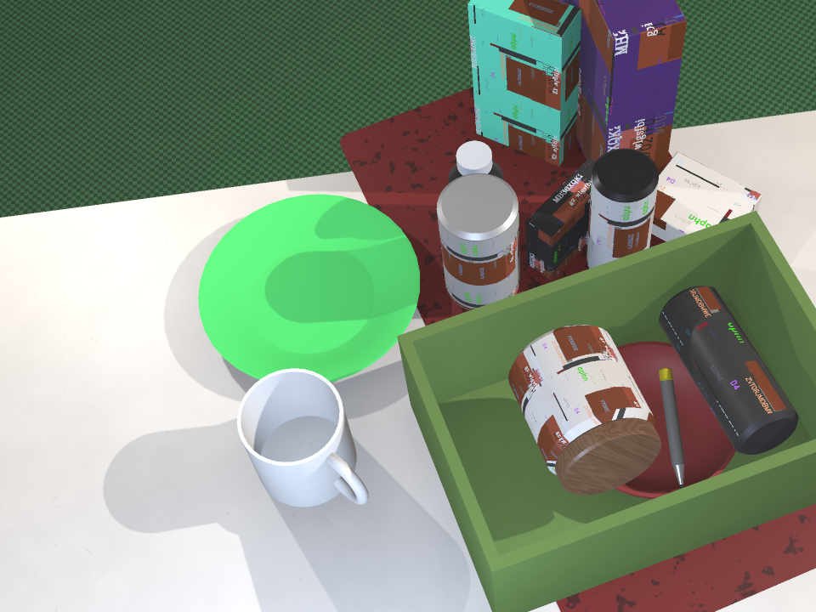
Input: Could you work out the distance between the can at pixel column 728, row 371 and the plate at pixel column 309, row 287 in millimetres? Digits only.
Output: 380
Input: At what distance from the camera does the spot at column 288, row 198 appear in millimetres? Digits only.
Output: 1181
Input: From this vantage point, how far off is the plate at pixel column 309, row 287 in millimetres? Digits only.
Output: 1155
Input: Does the can at pixel column 728, row 371 lie beyond 760 mm of the camera?
Output: yes
Input: Find the distance between the jar at pixel column 584, row 409 and the camera. Answer in millimetres. Digits only.
Output: 933
Input: What depth would a depth sensor at the camera report for the box at pixel column 697, row 199 in millimetres? Digits only.
Output: 1137
Input: The spot at column 711, row 541 or the spot at column 556, row 140, which one's closer?
Output: spot at column 711, row 541
